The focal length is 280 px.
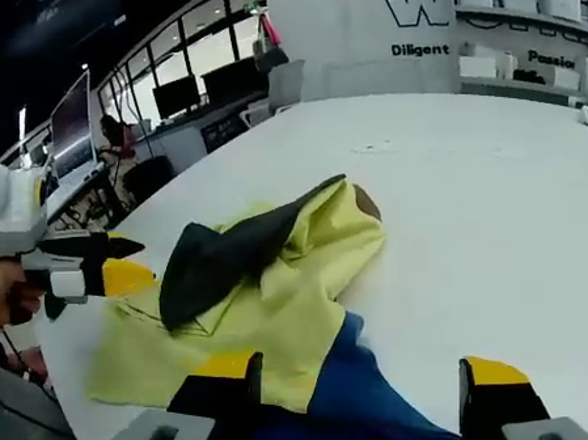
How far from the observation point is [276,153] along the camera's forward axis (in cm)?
57.4

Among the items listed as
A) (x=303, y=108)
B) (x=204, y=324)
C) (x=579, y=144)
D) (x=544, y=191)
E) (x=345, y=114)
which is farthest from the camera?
(x=303, y=108)

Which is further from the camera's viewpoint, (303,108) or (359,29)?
(359,29)

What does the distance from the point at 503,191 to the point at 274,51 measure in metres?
2.560

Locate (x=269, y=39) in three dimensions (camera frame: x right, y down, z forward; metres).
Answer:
(-0.327, -1.692, 2.217)

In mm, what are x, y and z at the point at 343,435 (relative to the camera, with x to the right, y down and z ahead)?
(21, 119, 117)

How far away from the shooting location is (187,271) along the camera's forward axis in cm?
25.2

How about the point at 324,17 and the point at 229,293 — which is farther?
the point at 324,17

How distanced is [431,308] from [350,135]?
45.5 cm

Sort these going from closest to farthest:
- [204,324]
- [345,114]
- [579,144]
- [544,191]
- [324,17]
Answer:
1. [204,324]
2. [544,191]
3. [579,144]
4. [345,114]
5. [324,17]

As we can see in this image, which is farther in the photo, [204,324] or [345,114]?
[345,114]

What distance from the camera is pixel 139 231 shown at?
1.519 feet

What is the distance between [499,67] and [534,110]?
1.313m

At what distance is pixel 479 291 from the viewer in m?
0.173

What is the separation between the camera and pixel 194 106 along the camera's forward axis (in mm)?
2747

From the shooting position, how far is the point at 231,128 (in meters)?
2.273

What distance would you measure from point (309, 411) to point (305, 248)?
0.138 m

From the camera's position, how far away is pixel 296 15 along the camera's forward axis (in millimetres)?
2110

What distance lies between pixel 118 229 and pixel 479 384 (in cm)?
63.2

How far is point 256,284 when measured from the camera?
0.777ft

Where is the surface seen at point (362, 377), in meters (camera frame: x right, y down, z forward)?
(0.038, 0.098, 0.147)

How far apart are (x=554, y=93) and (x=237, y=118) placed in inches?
101.19

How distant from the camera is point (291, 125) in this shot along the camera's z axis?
0.791 meters
